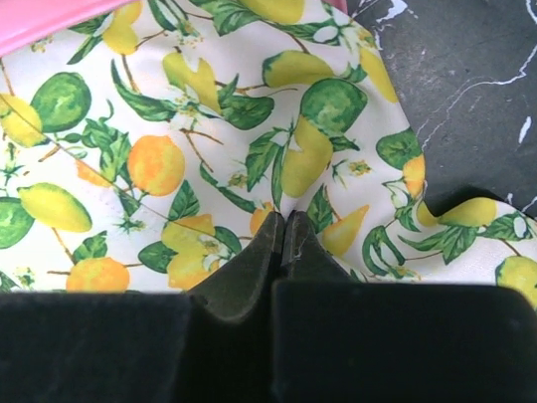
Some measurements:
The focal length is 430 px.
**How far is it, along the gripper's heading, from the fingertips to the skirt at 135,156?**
0.9 in.

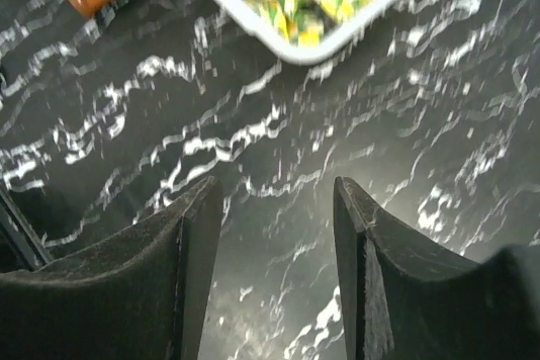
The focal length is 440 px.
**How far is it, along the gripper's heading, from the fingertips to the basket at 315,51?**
8.3 in.

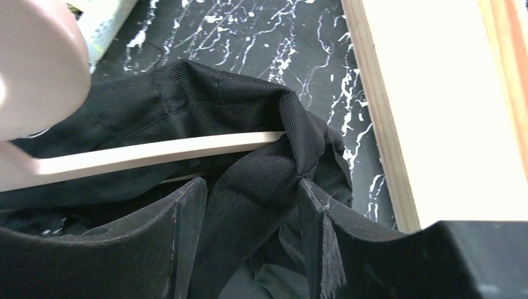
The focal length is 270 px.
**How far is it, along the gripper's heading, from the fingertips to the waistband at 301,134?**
0.8 in.

